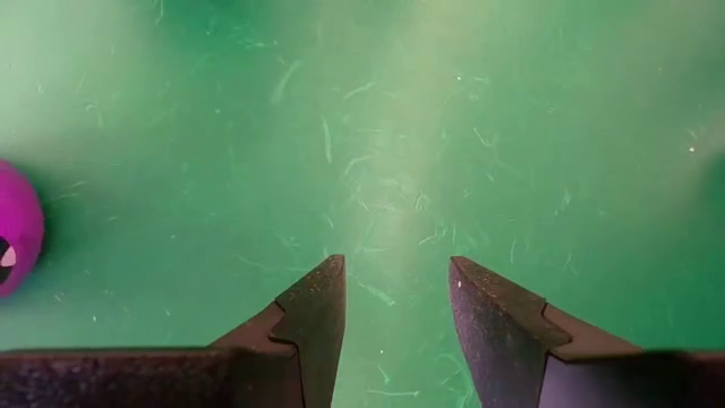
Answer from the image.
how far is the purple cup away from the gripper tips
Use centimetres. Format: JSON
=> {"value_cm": 25.0}
